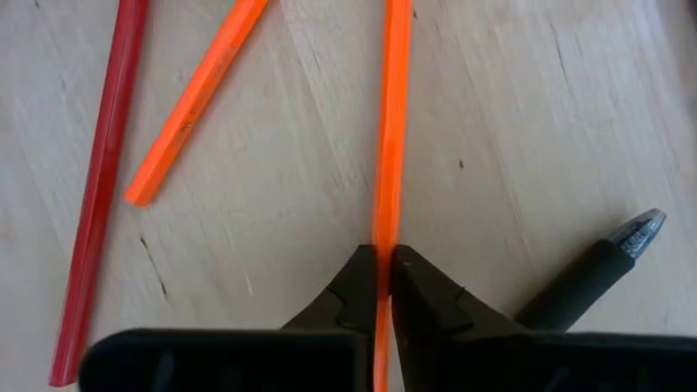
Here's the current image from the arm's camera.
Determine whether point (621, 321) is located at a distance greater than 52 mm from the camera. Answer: yes
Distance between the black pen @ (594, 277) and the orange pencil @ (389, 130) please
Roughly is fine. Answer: 67 mm
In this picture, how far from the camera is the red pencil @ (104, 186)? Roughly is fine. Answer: 96 mm
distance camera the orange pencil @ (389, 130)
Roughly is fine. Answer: 93 mm
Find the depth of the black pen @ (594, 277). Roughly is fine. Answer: 92 mm
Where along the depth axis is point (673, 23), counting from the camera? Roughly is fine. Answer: 92 mm
